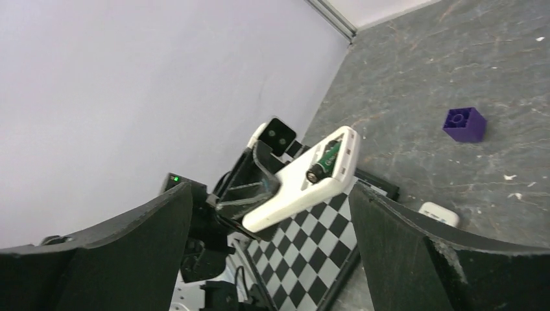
Which is nearer to us in this shot, the spot at pixel (292, 83) or the spot at pixel (379, 30)?

the spot at pixel (379, 30)

Find the depth of the spot at pixel (546, 97).

33.5cm

Judge whether the spot at pixel (132, 250) lies more than 14cm away from the camera.

no

Estimate the distance that separates the spot at pixel (132, 250) and the spot at pixel (379, 30).

78.7cm

is the spot at pixel (329, 97) closer than 57cm to the camera

no

